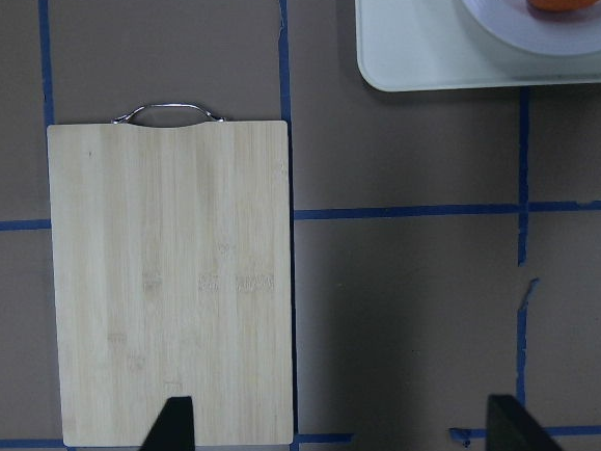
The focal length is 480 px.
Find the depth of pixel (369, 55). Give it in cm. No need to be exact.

48 centimeters.

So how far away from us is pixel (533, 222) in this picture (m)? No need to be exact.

0.49 meters.

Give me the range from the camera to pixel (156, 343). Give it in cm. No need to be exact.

50 centimeters.

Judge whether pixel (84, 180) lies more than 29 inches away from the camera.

No.

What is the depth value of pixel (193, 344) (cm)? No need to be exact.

50 centimeters.

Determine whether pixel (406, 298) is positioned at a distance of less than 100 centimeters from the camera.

Yes.

